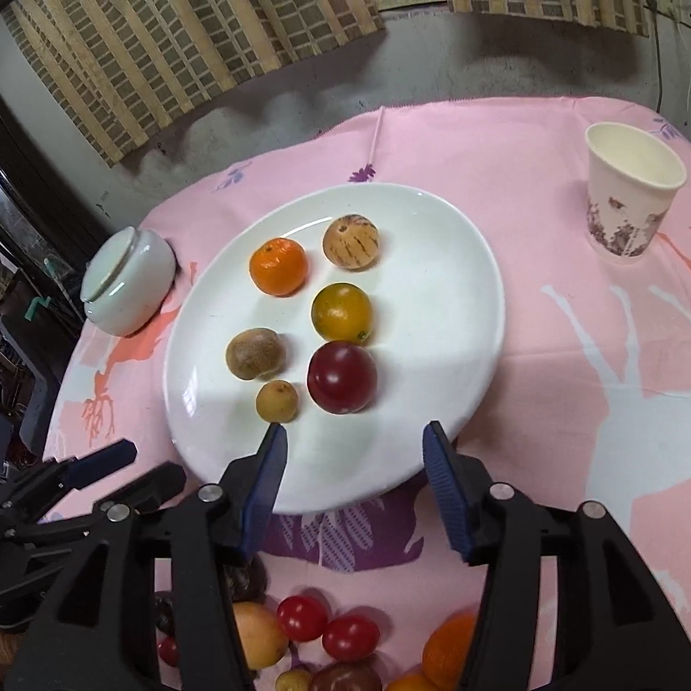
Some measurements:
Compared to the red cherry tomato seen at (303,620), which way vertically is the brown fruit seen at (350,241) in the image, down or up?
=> up
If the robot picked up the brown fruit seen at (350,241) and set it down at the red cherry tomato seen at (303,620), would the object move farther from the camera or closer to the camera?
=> closer
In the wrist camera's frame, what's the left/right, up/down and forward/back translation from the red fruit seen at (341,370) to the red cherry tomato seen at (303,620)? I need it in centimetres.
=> left 2 cm; down 13 cm; back 4 cm
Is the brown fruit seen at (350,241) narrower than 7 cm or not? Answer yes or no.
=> yes
